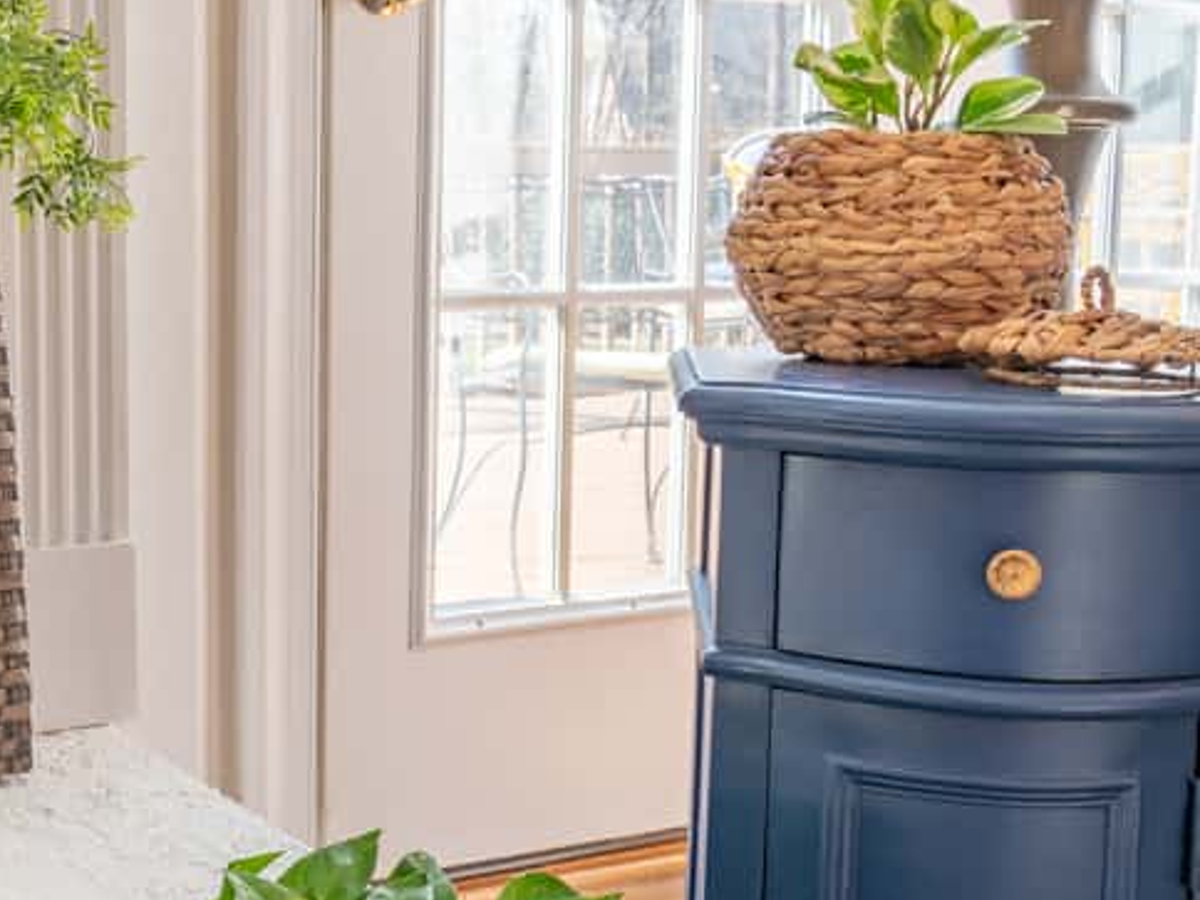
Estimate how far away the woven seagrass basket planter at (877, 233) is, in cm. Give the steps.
Edges: (725, 245), (1070, 245)
True size: about 23.1 cm
Size in pixels = 1070 - 725 = 345 px
Focal length: about 2340 px
Depth = focal length * true size / size in pixels = 2340 * 23.1 / 345 = 156.7 cm
